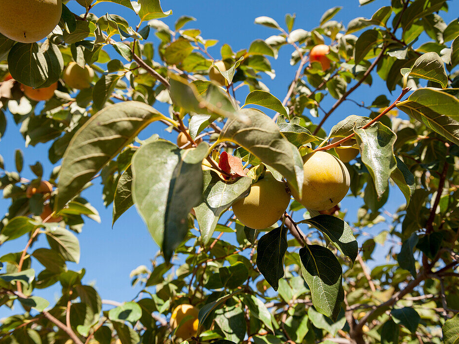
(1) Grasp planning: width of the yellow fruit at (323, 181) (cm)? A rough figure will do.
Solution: roughly 6 cm
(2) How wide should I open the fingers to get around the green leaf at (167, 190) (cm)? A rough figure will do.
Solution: roughly 5 cm
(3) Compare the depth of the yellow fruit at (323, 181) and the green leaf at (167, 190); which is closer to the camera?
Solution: the green leaf
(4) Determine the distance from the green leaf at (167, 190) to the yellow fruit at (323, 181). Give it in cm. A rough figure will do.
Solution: roughly 17 cm
